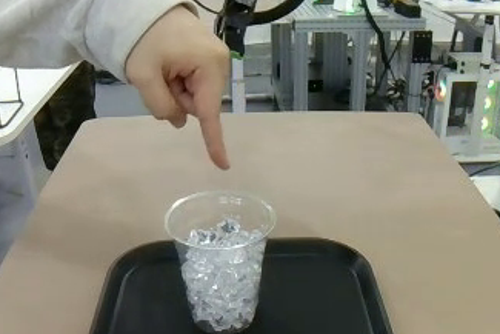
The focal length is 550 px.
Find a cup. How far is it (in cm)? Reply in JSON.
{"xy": [220, 230], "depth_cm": 47.8}
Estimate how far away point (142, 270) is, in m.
0.57
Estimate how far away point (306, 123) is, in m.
0.90
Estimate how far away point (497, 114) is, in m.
2.67
